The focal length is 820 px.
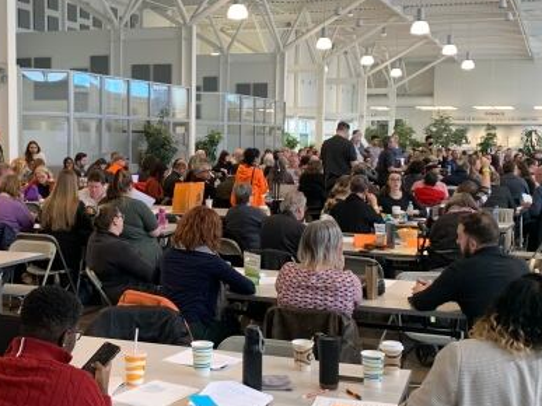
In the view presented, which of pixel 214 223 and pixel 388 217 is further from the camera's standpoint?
pixel 388 217

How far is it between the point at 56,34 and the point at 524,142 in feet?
64.1

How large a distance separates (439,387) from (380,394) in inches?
24.7

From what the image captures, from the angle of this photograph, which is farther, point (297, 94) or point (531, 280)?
point (297, 94)

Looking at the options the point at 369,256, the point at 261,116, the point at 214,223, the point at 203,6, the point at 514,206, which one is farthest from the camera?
the point at 261,116

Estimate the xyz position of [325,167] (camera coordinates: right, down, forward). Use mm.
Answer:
(707, -466, 10849)

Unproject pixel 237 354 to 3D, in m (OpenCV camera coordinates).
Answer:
(-0.14, 0.63, 3.40)

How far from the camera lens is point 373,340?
20.2 feet

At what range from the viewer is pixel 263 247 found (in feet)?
20.8

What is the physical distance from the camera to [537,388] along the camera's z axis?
2.24m

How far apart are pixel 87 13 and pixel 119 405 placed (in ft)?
72.0

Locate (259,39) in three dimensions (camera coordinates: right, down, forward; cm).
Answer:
(-38, -533, 2701)

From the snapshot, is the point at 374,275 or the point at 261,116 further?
the point at 261,116

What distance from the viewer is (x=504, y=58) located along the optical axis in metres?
35.0

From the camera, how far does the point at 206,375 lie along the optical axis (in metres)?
3.07

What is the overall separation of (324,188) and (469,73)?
1066 inches

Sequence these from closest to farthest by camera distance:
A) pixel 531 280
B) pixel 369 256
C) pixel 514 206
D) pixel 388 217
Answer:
1. pixel 531 280
2. pixel 369 256
3. pixel 388 217
4. pixel 514 206

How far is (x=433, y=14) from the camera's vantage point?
2317 centimetres

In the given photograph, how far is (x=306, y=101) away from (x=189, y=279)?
25422 millimetres

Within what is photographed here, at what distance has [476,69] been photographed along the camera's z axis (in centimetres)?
3541

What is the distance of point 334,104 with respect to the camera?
30.8m

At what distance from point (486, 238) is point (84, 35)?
17.0 meters

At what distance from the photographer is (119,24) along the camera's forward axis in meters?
19.1
